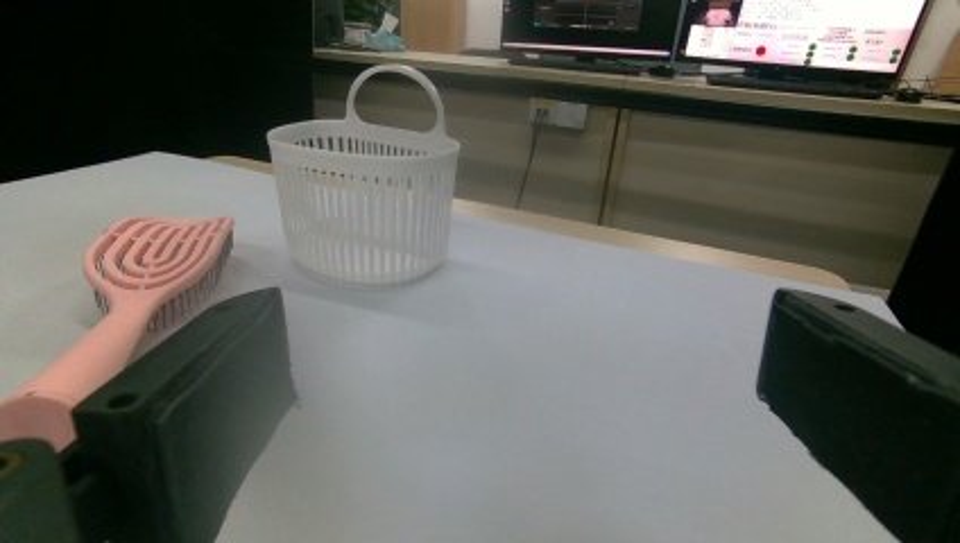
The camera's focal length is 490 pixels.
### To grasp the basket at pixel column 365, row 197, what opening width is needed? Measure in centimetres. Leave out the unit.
12

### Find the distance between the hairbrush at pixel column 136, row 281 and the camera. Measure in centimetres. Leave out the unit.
28

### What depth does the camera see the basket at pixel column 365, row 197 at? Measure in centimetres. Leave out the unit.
32

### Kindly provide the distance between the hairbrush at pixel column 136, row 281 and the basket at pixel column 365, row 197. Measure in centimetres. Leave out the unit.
14

